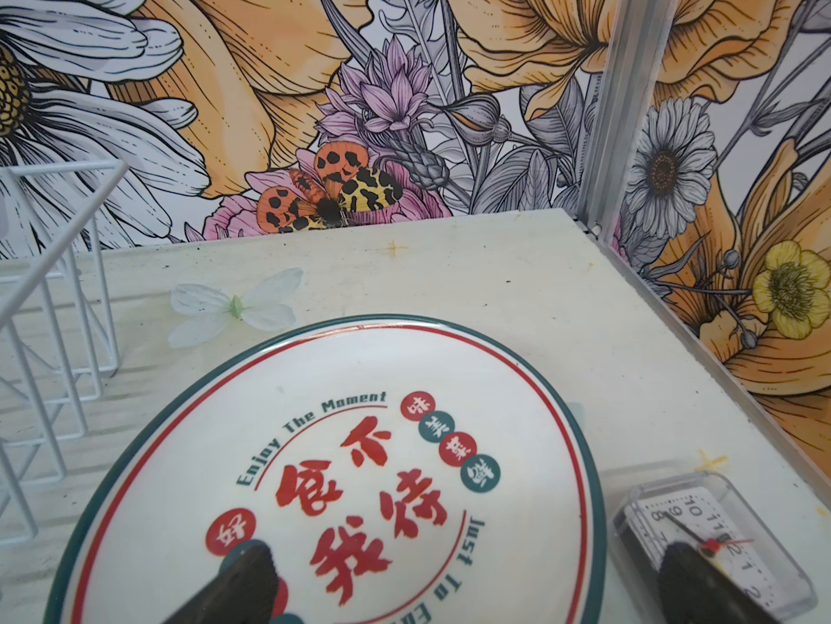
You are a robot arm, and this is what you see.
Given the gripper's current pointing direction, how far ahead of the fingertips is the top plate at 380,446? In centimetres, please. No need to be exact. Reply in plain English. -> Only counting the approach direction, the top plate at 380,446 is forward of the fingertip plane by 9 cm.
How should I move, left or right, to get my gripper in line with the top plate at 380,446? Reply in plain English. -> To line up with the top plate at 380,446, the gripper must shift left.
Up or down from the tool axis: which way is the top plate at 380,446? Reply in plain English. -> In the tool frame, pointing straight at the top plate at 380,446 requires the gripper to move down.
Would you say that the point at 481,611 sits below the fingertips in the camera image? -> Yes.
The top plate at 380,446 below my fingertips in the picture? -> No.
